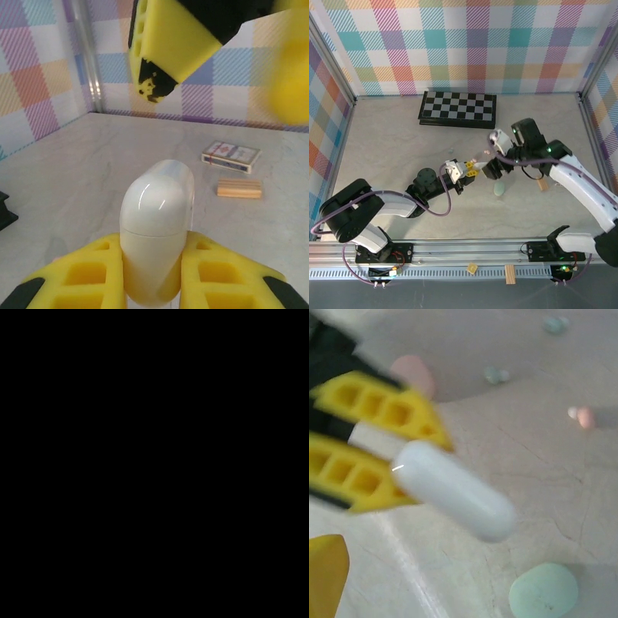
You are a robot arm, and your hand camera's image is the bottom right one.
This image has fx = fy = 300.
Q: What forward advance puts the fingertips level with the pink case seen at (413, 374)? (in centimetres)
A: 25.9 centimetres or so.
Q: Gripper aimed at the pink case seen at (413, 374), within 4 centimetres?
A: no
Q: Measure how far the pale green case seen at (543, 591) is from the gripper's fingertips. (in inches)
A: The pale green case seen at (543, 591) is 7.4 inches away.
